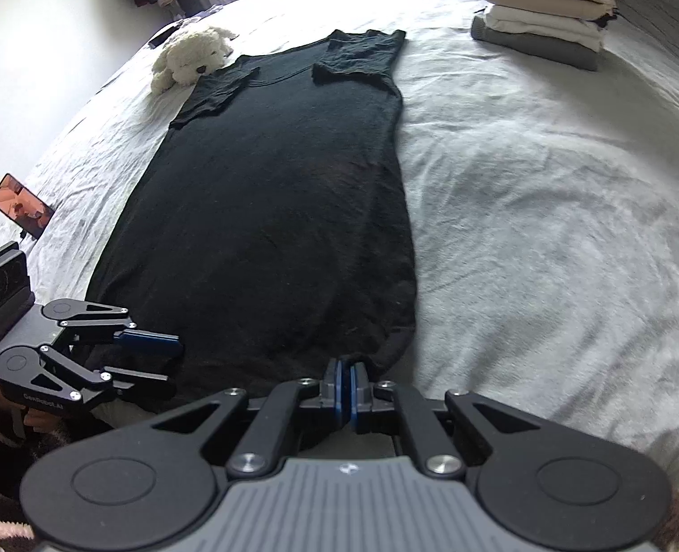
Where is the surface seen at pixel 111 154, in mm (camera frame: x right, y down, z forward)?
(-446, -241, 508)

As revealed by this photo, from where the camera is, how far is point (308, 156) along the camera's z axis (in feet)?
1.00

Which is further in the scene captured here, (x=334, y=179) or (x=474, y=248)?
(x=334, y=179)

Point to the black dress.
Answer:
[272,204]

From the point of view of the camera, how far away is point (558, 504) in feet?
0.13

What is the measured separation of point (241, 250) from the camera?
26.9 centimetres

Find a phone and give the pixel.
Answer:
(23, 210)

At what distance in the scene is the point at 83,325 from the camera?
20.5cm

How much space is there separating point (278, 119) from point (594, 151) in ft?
1.12

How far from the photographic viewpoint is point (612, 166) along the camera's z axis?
8.32 inches

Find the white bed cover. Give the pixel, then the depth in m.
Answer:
[545,240], 0.204 m

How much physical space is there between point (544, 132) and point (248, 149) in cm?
30.9

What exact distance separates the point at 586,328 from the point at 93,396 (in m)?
0.31

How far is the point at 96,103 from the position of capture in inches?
35.83

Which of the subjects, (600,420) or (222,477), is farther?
(600,420)

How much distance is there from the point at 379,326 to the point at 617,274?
0.17 m

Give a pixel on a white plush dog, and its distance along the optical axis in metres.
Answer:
(189,56), 0.510 metres

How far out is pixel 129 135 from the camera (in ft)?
1.71

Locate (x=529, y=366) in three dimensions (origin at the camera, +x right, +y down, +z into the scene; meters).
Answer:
(0.112, 0.053, 0.168)

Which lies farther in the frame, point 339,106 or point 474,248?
point 339,106

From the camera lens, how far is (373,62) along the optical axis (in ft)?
1.24
